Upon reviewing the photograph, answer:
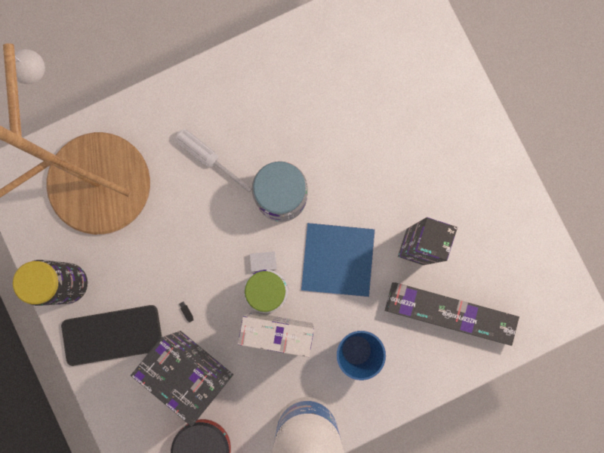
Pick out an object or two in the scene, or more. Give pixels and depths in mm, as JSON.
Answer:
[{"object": "block", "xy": [263, 261], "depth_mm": 1157}]

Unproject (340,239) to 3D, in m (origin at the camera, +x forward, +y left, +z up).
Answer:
(1.172, -0.059, -0.020)

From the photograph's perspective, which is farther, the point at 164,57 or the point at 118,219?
the point at 164,57

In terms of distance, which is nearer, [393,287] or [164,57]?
[393,287]

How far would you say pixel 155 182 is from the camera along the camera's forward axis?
1184 mm

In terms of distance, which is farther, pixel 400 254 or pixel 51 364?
pixel 51 364

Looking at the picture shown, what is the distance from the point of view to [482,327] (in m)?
1.127

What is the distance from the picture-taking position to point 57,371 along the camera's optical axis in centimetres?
180.6

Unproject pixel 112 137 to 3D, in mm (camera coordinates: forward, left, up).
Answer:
(1175, 286, 135)

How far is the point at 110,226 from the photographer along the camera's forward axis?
1164 millimetres

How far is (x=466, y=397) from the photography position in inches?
70.87

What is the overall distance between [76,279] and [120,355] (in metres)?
0.135

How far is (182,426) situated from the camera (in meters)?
1.154

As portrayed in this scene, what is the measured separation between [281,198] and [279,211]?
0.059 ft

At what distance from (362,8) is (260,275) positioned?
45.3 cm

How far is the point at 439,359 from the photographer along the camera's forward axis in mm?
1162

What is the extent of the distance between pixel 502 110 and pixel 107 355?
70.3 centimetres

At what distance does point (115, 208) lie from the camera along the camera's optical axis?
1.166m
